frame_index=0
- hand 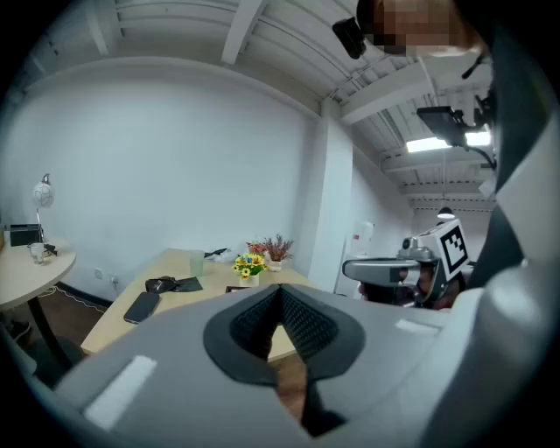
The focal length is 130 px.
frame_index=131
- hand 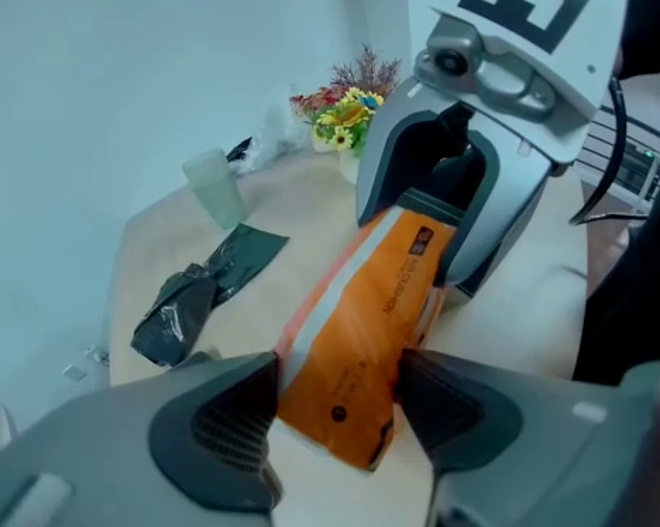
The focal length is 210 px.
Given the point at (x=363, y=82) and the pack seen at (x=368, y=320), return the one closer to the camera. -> pack seen at (x=368, y=320)
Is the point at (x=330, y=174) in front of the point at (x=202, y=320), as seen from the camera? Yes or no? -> No
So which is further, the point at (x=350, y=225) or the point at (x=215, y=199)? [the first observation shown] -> point at (x=350, y=225)
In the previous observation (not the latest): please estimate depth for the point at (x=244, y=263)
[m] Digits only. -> 0.62
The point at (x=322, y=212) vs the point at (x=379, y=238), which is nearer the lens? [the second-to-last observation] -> point at (x=322, y=212)
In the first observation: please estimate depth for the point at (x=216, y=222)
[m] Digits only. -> 1.10
